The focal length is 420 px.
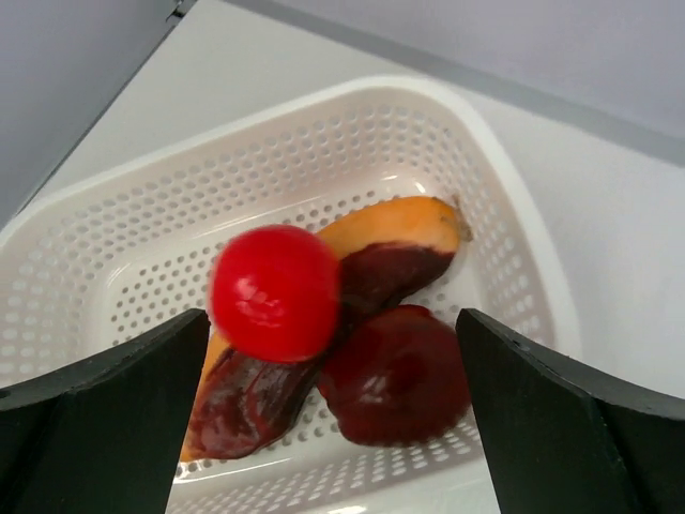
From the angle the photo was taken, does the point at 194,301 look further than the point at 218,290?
Yes

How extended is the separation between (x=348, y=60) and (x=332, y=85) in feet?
0.10

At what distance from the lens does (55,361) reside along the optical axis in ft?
1.02

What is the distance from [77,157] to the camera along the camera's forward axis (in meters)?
0.42

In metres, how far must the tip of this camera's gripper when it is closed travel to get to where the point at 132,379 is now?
0.07

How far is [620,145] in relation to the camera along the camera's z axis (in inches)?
12.37

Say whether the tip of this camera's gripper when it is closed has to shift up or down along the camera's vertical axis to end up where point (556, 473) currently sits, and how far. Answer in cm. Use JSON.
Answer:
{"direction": "down", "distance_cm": 2.3}

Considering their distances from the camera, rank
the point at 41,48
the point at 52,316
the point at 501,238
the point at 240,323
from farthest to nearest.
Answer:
the point at 41,48, the point at 52,316, the point at 501,238, the point at 240,323

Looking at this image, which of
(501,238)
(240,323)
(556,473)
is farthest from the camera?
(501,238)

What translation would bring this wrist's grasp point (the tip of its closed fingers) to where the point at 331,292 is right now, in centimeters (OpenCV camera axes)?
(-0.3, -0.2, 9.4)

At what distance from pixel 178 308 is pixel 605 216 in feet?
1.09

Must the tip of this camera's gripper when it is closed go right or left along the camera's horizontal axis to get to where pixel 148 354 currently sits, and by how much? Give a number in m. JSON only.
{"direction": "left", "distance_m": 0.044}

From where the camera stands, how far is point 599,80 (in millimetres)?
300

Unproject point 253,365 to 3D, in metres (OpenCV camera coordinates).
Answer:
(-0.060, 0.071, 0.284)

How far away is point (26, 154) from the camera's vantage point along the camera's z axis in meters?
0.46

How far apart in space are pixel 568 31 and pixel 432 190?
13.8 cm

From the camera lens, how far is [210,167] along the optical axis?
30.0 cm

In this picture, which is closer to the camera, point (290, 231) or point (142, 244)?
point (290, 231)

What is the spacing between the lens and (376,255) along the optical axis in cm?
29.2

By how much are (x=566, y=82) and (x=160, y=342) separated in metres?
0.34

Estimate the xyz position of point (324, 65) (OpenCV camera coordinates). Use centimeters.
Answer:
(-1.7, -18.5, 39.7)

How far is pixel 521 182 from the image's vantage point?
0.23m

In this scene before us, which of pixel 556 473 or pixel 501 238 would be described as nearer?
pixel 556 473

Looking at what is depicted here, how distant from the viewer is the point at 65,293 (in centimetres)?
33.0

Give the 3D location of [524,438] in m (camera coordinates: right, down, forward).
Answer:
(0.043, 0.042, 0.098)

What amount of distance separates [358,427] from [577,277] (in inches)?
7.25

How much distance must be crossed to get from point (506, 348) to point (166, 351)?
0.09 m
